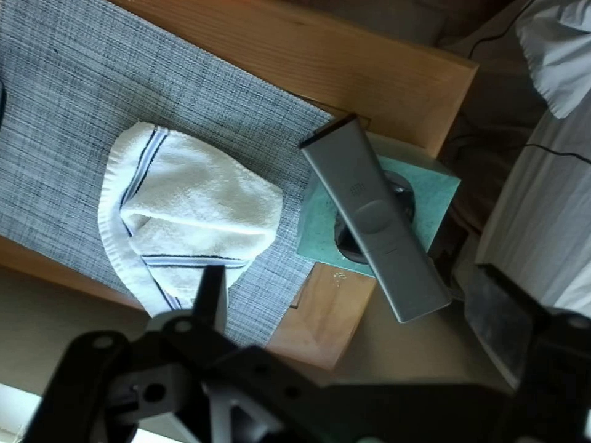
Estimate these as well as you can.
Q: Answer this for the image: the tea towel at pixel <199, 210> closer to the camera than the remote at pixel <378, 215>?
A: No
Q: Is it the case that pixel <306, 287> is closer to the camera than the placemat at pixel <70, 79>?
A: No
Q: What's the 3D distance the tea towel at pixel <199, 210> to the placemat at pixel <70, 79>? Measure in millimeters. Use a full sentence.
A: The Euclidean distance from the tea towel at pixel <199, 210> to the placemat at pixel <70, 79> measures 209 mm.
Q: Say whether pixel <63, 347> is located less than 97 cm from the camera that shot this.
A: Yes
